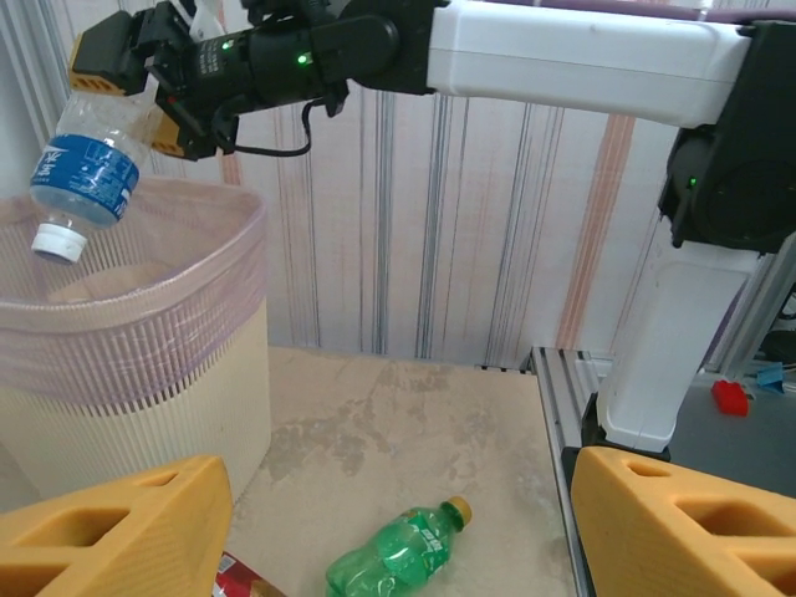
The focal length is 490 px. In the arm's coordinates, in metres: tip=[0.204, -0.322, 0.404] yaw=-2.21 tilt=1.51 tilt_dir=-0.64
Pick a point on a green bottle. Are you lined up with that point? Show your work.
Green bottle: at (398, 555)
Where the gripper would land if lowered straight down: below the image
Error right in the image ≈ 0.007 m
Error up in the image ≈ 0.192 m
Image right, in the arm's axes = (cos(yaw), sin(yaw)) = (cos(-2.21), sin(-2.21)) = (-0.597, -0.803)
Image up, in the arm's axes = (-sin(yaw), cos(yaw)) = (0.803, -0.597)
Move = error right × image right + error up × image up = 0.007 × (-0.597, -0.803) + 0.192 × (0.803, -0.597) = (0.150, -0.120) m
New position = tip + move = (0.204, -0.322) + (0.150, -0.120) = (0.354, -0.442) m
Length of the move = √(0.150² + (-0.120)²) = 0.192 m
Lined up (within 0.02 m)? 0.192 ≥ 0.02, so no
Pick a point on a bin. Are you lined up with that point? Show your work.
Bin: at (136, 361)
Where the gripper would land if lowered straight down: below the image
Error right in the image ≈ -0.184 m
Error up in the image ≈ 0.211 m
Image right, in the arm's axes = (cos(yaw), sin(yaw)) = (cos(-2.21), sin(-2.21)) = (-0.597, -0.803)
Image up, in the arm's axes = (-sin(yaw), cos(yaw)) = (0.803, -0.597)
Move = error right × image right + error up × image up = -0.184 × (-0.597, -0.803) + 0.211 × (0.803, -0.597) = (0.279, 0.022) m
New position = tip + move = (0.204, -0.322) + (0.279, 0.022) = (0.483, -0.300) m
Length of the move = √(0.279² + 0.022²) = 0.280 m
Lined up (within 0.02 m)? 0.280 ≥ 0.02, so no
